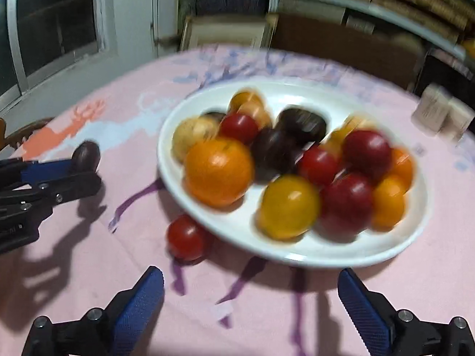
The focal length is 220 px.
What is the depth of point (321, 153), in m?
0.144
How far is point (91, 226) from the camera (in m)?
0.148
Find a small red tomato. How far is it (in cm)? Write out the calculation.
Position in the image: (190, 241)
Edge pixels: (169, 226), (204, 255)
Size in pixels = √((204 − 169)² + (255 − 226)²) = 45 px
Physical size ≈ 2.8 cm
Distance from the camera = focal length × physical size ÷ size in pixels = 220 × 2.8 ÷ 45 = 13.7 cm
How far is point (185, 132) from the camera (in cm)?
15.7
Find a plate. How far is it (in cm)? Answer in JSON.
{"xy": [372, 247], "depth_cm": 13.1}
